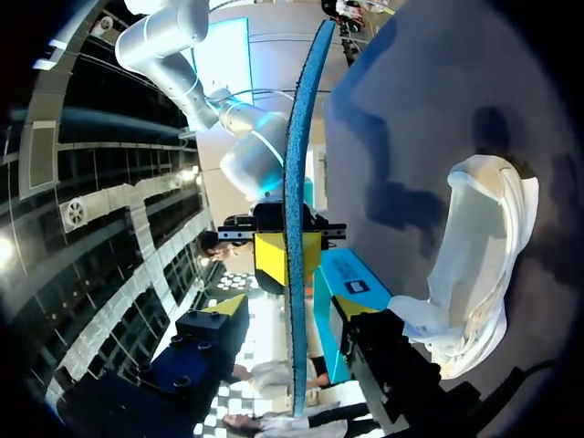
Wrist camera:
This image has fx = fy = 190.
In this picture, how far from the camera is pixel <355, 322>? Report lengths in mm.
Maybe 76 millimeters.
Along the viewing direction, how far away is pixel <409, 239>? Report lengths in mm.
Estimated at 334 millimeters.
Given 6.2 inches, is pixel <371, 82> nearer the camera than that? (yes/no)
No
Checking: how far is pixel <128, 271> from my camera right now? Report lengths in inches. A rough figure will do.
The depth is 131 inches.
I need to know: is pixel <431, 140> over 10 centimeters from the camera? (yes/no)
Yes
